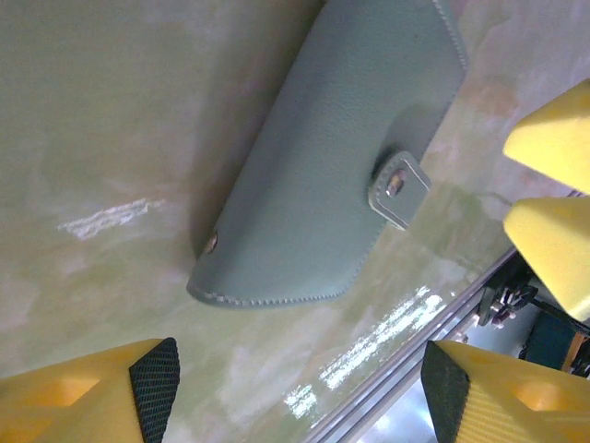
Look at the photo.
Q1. Figure out the three-component gripper-frame offset to the grey-teal card holder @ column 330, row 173. [centimetres]
A1. right 0.8cm, up 3.4cm, forward 2.9cm

